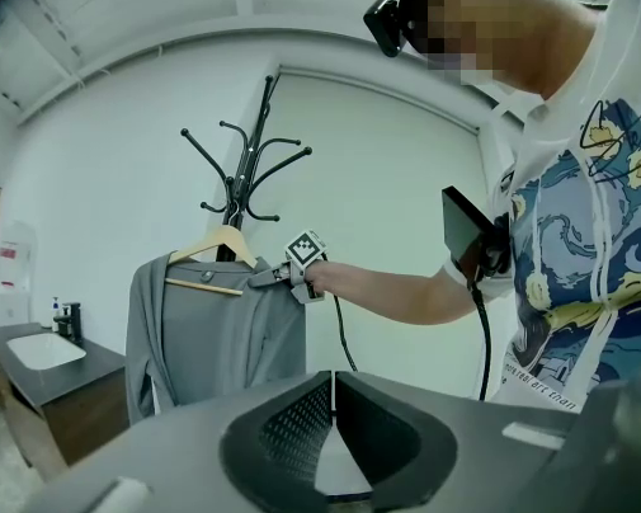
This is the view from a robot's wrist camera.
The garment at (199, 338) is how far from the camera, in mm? It's about 377 millimetres away.
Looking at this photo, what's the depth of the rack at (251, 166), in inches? Maybe 20 inches.
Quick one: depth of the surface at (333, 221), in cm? 88 centimetres or so.
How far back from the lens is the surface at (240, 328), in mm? The surface at (240, 328) sits about 387 millimetres away.
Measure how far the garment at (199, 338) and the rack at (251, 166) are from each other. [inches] Approximately 18 inches.
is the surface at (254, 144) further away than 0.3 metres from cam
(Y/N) Y
